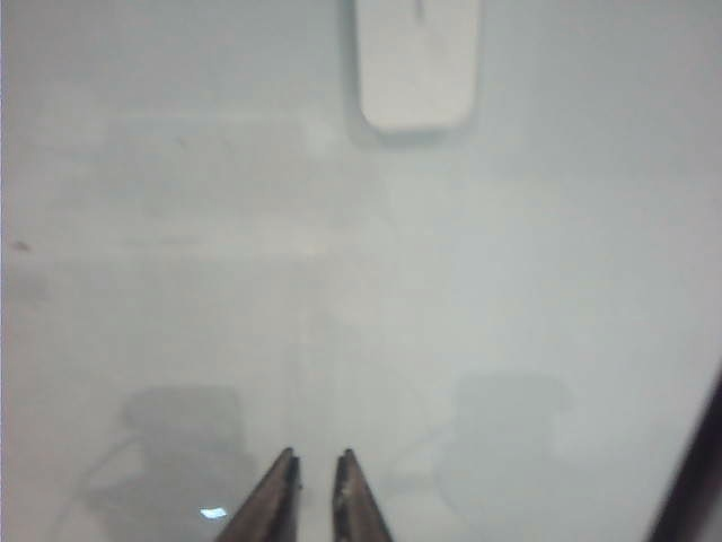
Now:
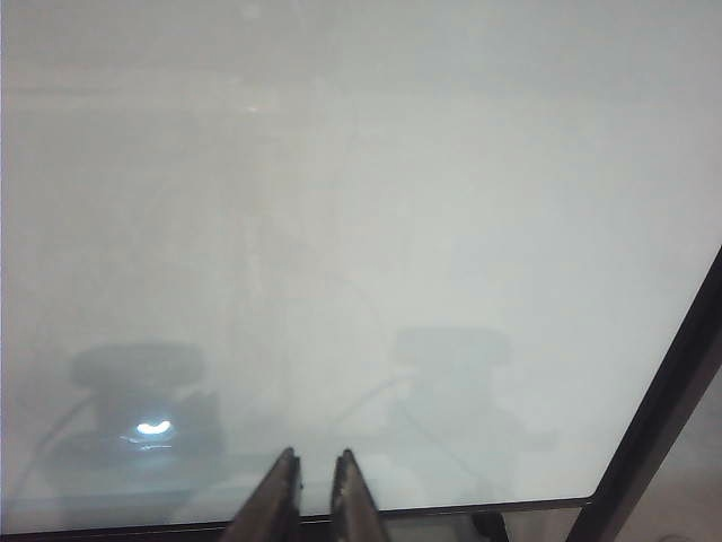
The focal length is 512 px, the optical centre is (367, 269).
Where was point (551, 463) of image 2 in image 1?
out of view
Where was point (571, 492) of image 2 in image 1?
out of view
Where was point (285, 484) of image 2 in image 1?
on the gripper
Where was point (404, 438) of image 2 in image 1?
out of view
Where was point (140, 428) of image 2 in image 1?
out of view
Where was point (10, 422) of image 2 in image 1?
out of view
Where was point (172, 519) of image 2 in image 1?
out of view
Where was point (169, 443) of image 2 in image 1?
out of view
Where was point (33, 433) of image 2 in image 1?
out of view
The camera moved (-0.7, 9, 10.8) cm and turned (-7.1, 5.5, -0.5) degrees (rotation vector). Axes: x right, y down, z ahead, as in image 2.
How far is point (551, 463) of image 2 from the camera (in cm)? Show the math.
Match in image 1: out of view, so can't triangulate
Estimated depth: about 52.3 cm
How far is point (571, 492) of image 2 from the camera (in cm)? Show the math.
Match in image 1: out of view, so can't triangulate
Estimated depth: about 56.1 cm
